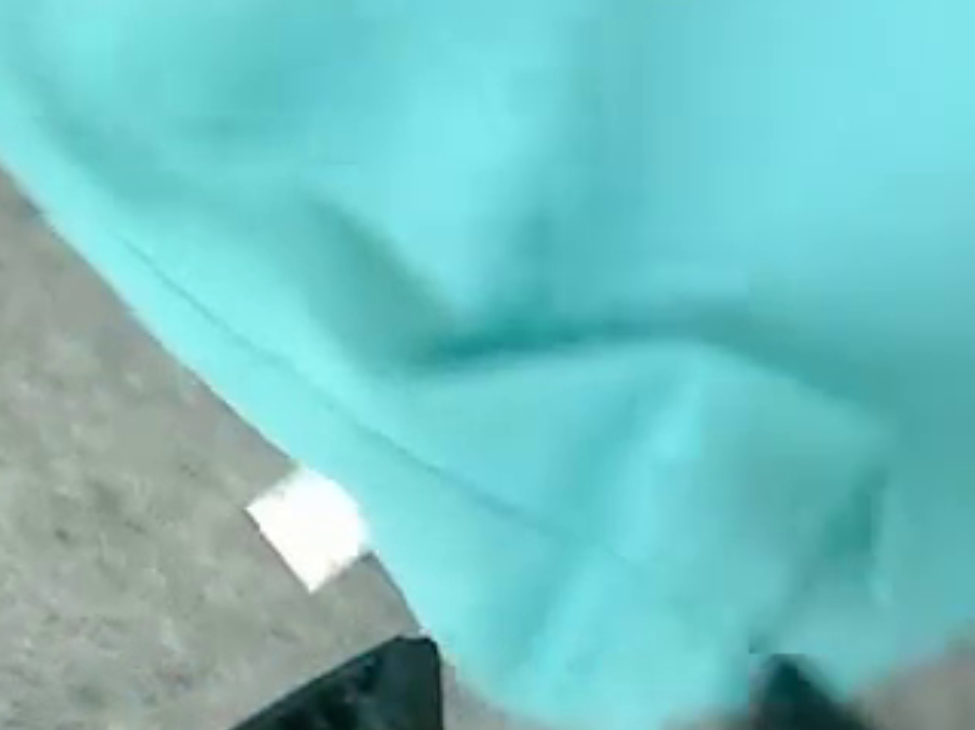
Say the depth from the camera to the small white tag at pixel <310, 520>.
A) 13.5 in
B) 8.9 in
B) 8.9 in
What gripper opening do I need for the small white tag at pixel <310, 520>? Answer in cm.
1.5 cm
